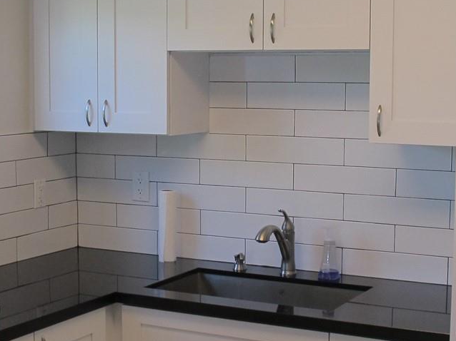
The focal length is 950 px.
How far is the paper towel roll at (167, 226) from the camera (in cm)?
371.3
